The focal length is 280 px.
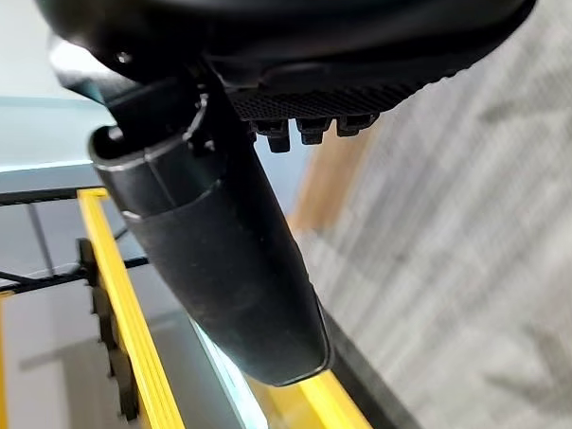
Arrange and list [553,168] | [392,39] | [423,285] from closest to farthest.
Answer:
[392,39]
[553,168]
[423,285]

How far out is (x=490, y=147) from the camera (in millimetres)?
547

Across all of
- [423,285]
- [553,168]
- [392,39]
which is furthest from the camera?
[423,285]

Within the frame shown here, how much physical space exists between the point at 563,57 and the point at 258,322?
2.109 ft

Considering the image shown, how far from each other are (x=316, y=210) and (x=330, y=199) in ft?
0.161

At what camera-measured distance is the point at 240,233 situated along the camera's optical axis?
0.061m

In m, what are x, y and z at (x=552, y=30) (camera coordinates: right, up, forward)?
(0.423, 0.291, 0.450)

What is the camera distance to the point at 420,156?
25.86 inches

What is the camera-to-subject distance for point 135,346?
74.3 centimetres

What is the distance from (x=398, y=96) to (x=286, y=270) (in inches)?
1.88

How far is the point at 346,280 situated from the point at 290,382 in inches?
32.77

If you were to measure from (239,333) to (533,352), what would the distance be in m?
0.704

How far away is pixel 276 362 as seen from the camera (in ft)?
0.261

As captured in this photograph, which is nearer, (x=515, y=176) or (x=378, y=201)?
(x=515, y=176)

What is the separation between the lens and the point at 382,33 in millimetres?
45

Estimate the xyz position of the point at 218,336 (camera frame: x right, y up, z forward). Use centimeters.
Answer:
(-1.8, -3.2, 7.4)

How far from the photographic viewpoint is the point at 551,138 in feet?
1.560

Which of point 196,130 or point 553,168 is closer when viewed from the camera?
point 196,130

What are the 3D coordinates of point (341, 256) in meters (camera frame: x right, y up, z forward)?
(0.174, -0.129, 0.886)

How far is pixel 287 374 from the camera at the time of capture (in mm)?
83

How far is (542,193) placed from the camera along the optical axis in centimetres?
49.6

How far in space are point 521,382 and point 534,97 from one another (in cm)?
53.5
